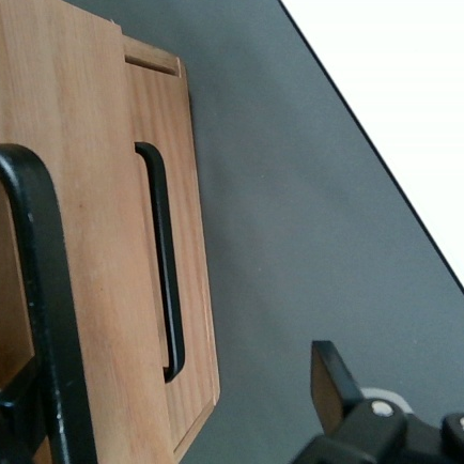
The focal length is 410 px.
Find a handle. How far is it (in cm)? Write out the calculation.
Pixel: (153, 158)
Edge pixels: (148, 143), (177, 373)
Size in pixels = √((177 - 148)² + (373 - 143)²) = 232 px
Physical size ≈ 15.9 cm
Depth = focal length × physical size / size in pixels = 410 × 15.9 / 232 = 28.1 cm
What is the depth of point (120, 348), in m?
0.208
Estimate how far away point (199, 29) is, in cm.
37.6
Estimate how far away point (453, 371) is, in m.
0.338
